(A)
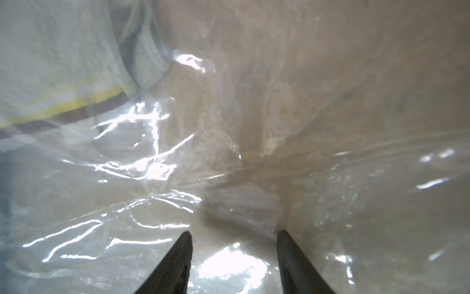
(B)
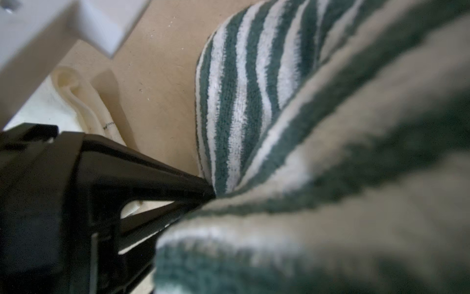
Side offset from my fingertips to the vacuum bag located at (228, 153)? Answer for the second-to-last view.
3 millimetres to the left
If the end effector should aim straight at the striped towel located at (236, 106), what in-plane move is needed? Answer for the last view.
1 millimetre to the right / 67 millimetres up
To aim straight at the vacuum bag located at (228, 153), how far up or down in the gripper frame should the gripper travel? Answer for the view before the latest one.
40 millimetres up
